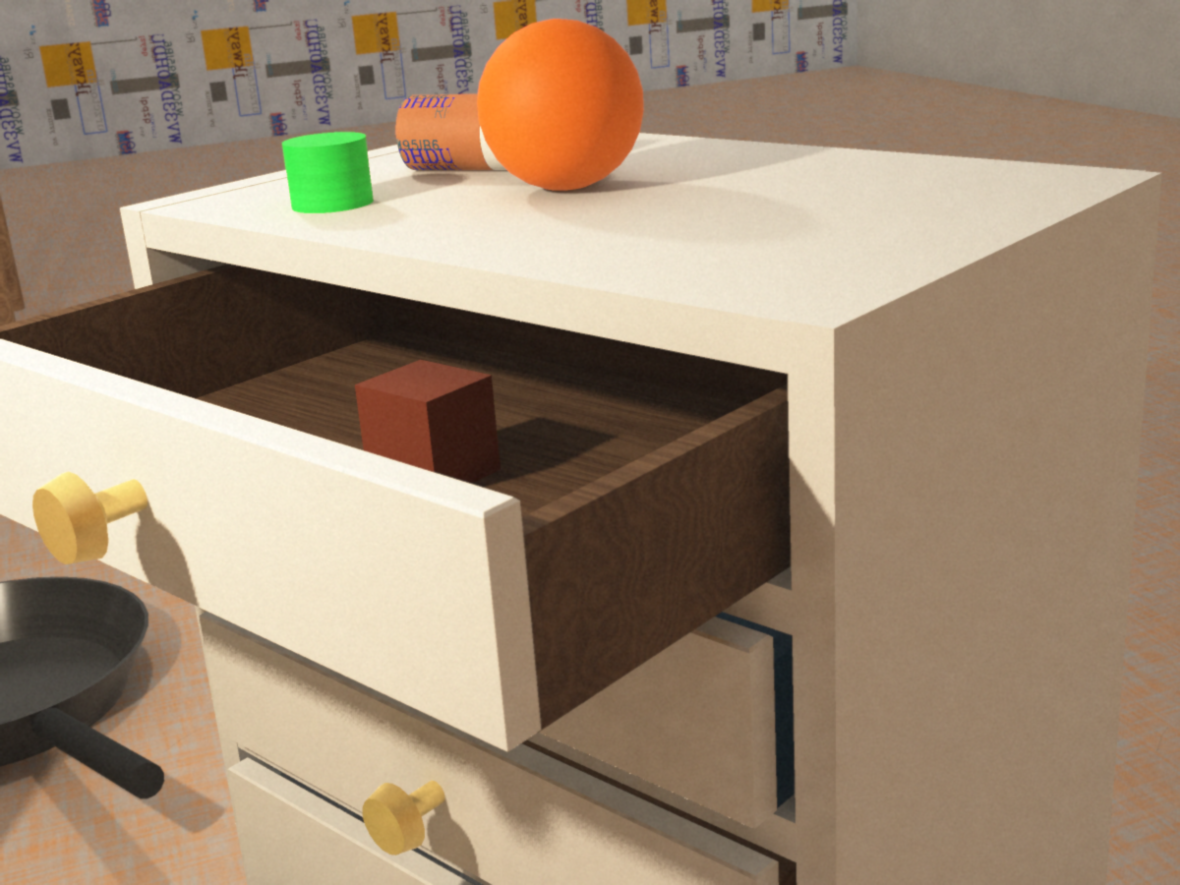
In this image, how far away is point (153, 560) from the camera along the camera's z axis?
445 mm

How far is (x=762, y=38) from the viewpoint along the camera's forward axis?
4031 millimetres

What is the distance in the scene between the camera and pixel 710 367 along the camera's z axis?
22.45 inches

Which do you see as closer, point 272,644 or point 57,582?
point 272,644

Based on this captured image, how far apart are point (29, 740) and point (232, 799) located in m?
0.347

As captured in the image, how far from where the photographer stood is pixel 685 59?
3969 millimetres

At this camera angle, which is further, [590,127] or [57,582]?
[57,582]

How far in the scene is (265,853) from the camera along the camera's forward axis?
68.5 cm

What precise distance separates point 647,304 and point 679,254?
0.171ft

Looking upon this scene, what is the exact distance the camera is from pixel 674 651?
44.8 centimetres

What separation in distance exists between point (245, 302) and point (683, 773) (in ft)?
0.974

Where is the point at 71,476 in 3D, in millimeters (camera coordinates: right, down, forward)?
(-152, 10, 418)

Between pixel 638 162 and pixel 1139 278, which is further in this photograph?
pixel 638 162

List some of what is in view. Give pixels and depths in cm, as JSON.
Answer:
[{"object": "ball", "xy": [560, 104], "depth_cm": 54.1}]

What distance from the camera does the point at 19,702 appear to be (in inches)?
42.07

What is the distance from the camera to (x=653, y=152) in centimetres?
64.9

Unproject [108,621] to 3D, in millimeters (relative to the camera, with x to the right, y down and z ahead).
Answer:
(-385, 144, 1144)

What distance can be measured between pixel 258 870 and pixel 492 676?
1.337ft
